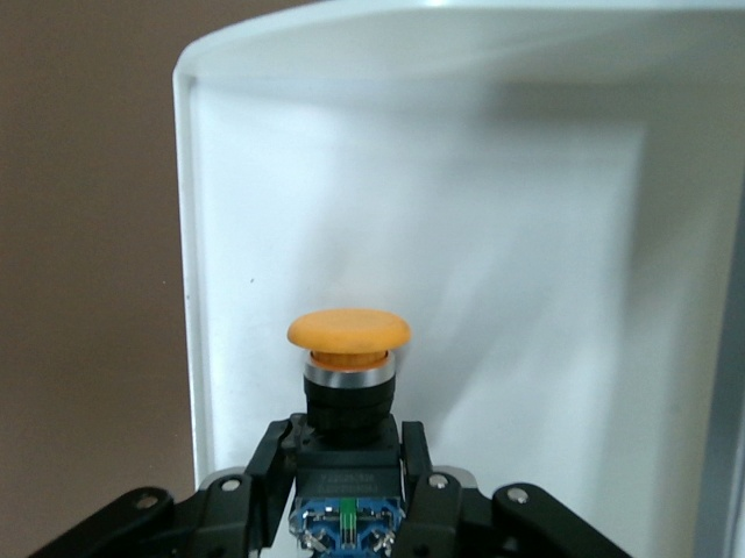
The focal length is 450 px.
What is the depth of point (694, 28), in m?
0.14
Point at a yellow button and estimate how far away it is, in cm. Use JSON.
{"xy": [348, 331], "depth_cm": 13.7}
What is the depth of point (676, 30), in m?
0.14
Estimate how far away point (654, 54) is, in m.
0.14
